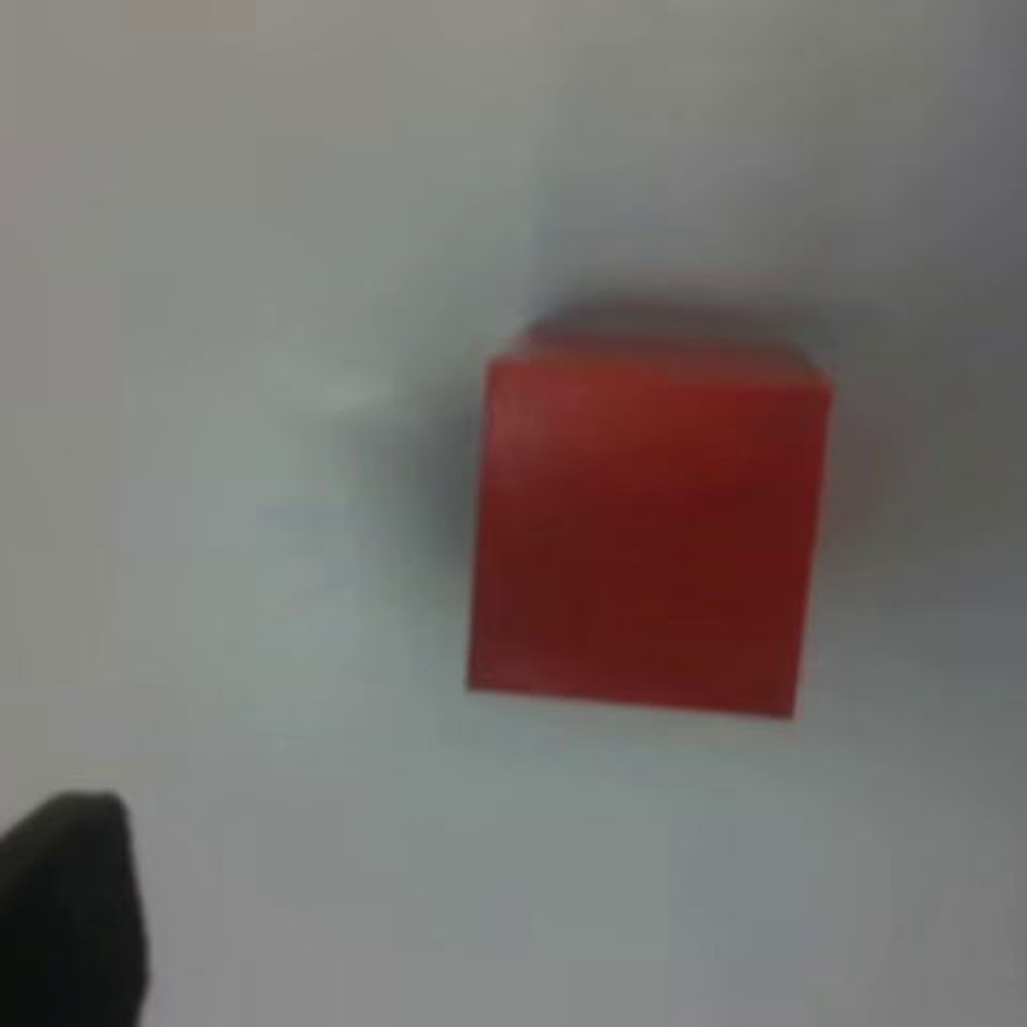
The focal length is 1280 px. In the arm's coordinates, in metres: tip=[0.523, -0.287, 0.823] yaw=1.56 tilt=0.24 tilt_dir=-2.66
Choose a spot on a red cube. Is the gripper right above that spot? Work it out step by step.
Red cube: pixel (640, 538)
Spot straight below the gripper: (598, 719)
Error right in the picture ≈ 0.005 m
Error up in the picture ≈ 0.022 m
Picture right, in the arm's axes = (cos(yaw), sin(yaw)) = (cos(1.56), sin(1.56)) = (0.011, 1.000)
Picture up, in the arm's axes = (-sin(yaw), cos(yaw)) = (-1.000, 0.011)
Move = error right · picture right + error up · picture up = 0.005 · (0.011, 1.000) + 0.022 · (-1.000, 0.011) = (-0.022, 0.005) m
Target = tip + move = (0.523, -0.287) + (-0.022, 0.005) = (0.501, -0.282) m
Length of the move = √((-0.022)² + 0.005²) = 0.023 m
Lined up (within 0.02 m)? 0.023 ≥ 0.02, so no
